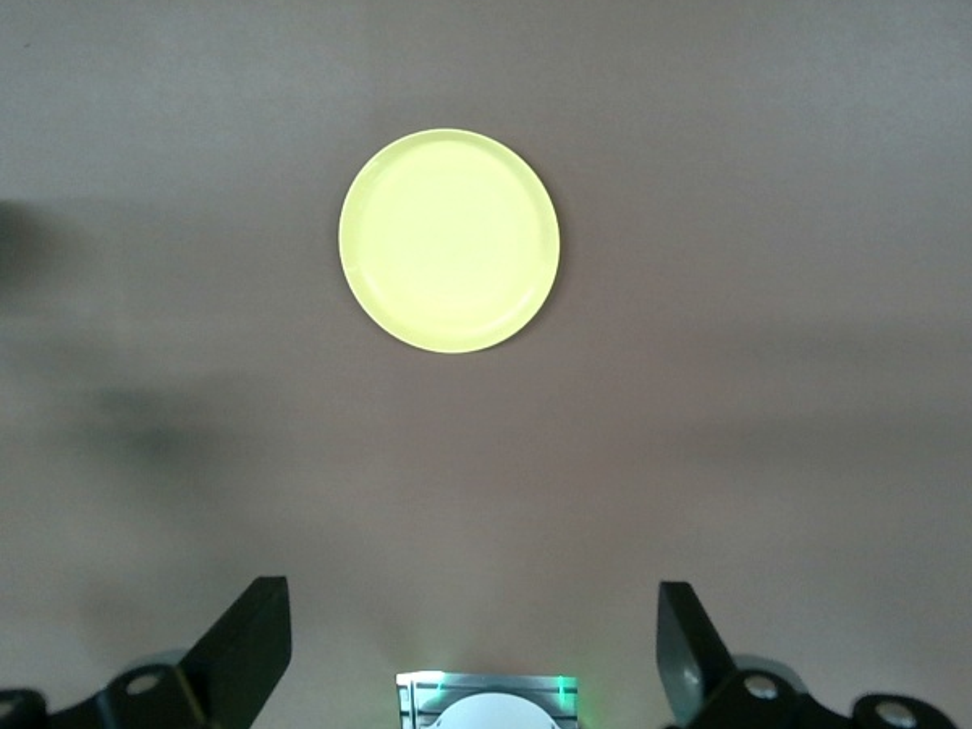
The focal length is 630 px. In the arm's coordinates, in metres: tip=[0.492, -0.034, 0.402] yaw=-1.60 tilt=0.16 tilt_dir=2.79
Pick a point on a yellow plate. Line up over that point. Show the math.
Yellow plate: pixel (447, 233)
Going straight down, the gripper lands at: (527, 318)
Gap right in the image ≈ -0.068 m
Gap up in the image ≈ 0.071 m
Image right, in the arm's axes = (cos(yaw), sin(yaw)) = (cos(-1.60), sin(-1.60)) = (-0.029, -1.000)
Image up, in the arm's axes = (-sin(yaw), cos(yaw)) = (1.000, -0.029)
Move = gap right × image right + gap up × image up = -0.068 × (-0.029, -1.000) + 0.071 × (1.000, -0.029) = (0.073, 0.066) m
New position = tip + move = (0.492, -0.034) + (0.073, 0.066) = (0.565, 0.032) m
Length of the move = √(0.073² + 0.066²) = 0.098 m
Lined up to begin with (within 0.02 m)? 0.098 ≥ 0.02, so no
